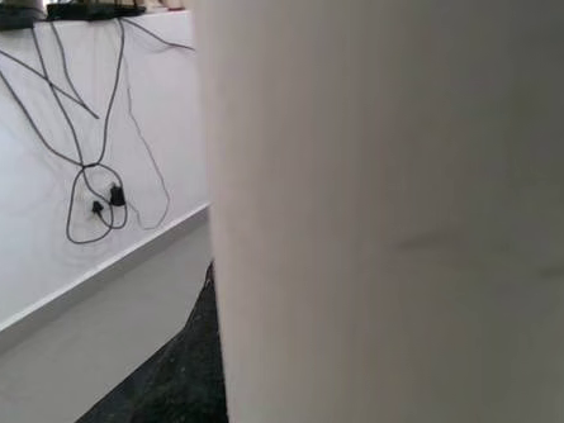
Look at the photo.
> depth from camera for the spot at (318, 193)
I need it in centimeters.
5.1 cm.
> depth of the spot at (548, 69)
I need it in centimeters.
4.2 cm.
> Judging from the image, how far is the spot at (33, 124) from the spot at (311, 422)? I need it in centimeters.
135.0 cm.
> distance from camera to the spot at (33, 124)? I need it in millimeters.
1250 mm.
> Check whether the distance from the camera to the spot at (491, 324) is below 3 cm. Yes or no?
No.
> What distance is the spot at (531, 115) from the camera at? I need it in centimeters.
4.3 cm.
